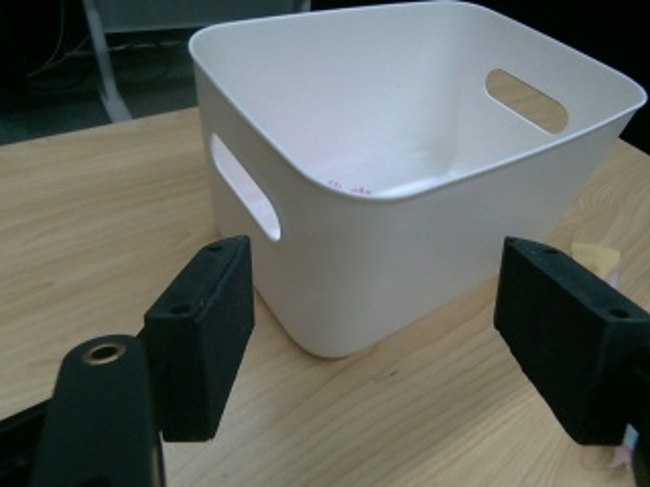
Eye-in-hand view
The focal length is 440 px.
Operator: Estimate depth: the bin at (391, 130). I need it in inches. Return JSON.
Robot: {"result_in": 16.5}
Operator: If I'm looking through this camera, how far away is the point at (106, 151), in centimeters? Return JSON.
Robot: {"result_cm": 40.4}
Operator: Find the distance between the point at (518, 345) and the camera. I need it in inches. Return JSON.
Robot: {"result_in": 3.6}
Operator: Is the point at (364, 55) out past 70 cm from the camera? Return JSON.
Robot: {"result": false}
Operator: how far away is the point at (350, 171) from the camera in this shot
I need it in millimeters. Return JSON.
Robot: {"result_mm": 412}
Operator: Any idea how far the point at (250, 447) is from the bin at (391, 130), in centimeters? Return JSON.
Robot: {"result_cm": 30.0}
